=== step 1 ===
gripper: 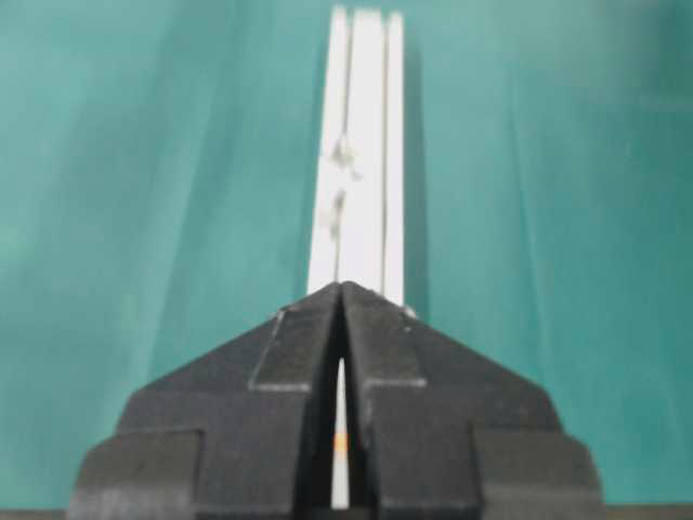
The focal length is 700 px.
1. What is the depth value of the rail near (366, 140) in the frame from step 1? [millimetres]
504 millimetres.
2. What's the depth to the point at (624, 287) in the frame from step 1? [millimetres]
488 millimetres.
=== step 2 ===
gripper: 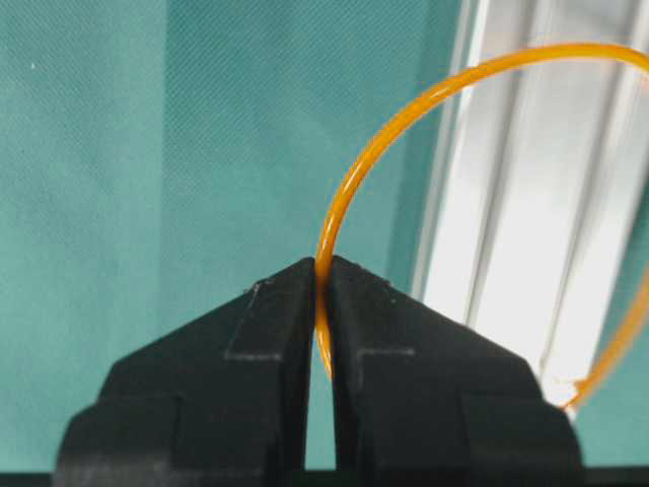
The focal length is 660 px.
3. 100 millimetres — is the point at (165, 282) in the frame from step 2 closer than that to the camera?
No.
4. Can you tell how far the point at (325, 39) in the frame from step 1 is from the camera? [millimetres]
590 millimetres.
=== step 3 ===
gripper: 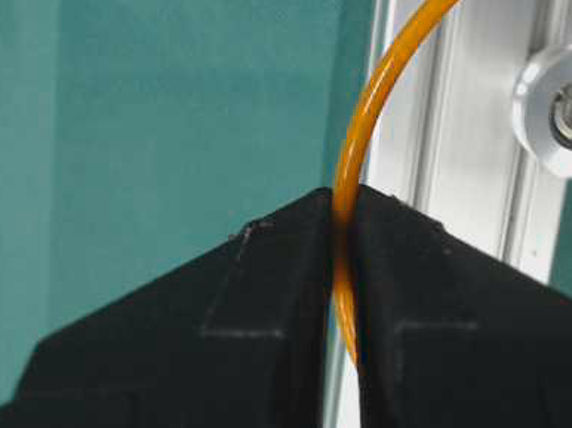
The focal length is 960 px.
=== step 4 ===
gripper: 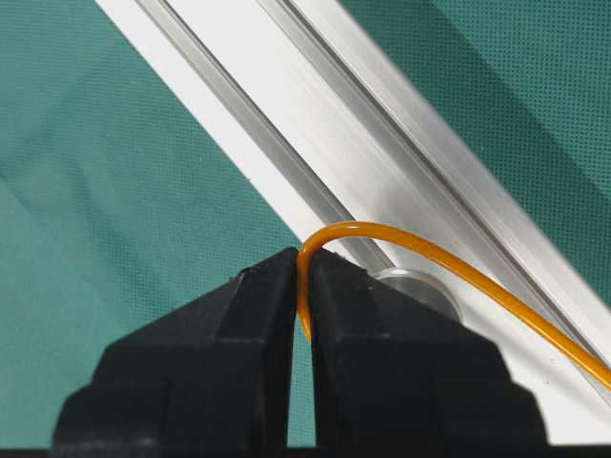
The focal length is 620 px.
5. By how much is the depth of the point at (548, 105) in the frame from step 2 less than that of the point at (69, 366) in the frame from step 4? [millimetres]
61 millimetres.
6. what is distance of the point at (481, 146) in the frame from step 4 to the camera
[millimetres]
216 millimetres.
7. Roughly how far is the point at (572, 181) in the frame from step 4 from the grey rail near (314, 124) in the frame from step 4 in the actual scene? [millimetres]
91 millimetres.
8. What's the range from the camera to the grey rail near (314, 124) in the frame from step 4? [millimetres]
200 millimetres.
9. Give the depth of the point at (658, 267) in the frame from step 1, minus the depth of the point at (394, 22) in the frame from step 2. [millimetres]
277 millimetres.
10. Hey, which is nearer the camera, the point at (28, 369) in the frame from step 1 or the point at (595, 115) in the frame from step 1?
The point at (28, 369) in the frame from step 1.
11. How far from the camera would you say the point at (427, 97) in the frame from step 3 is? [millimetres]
280 millimetres.
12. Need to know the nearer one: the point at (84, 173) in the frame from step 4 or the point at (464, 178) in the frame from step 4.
The point at (464, 178) in the frame from step 4.
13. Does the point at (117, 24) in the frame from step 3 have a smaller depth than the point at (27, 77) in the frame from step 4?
No.
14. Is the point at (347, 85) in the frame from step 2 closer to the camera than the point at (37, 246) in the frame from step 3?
Yes.
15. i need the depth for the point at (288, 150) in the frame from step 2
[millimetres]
240 millimetres.
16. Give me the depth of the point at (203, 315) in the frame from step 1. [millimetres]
451 millimetres.
